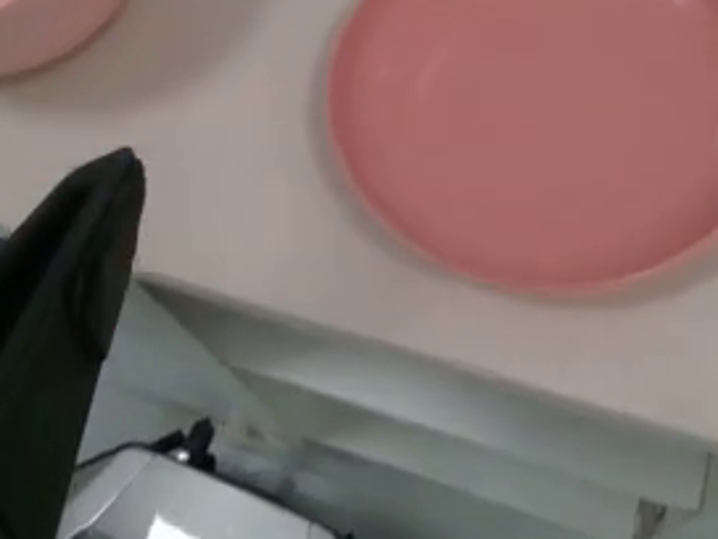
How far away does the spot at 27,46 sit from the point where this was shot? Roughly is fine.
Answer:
33cm.
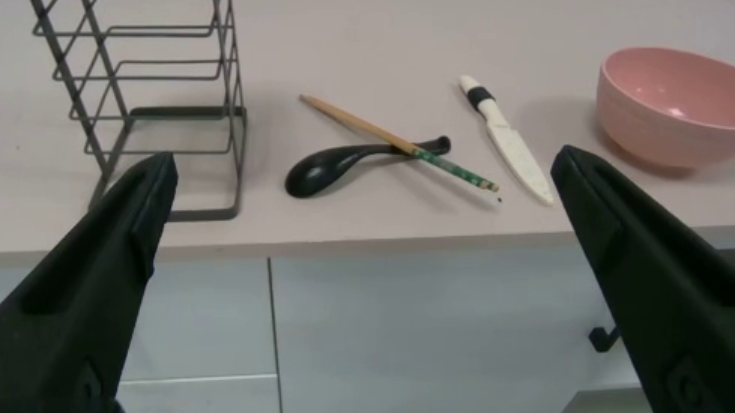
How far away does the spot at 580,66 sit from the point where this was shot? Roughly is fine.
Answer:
63cm.
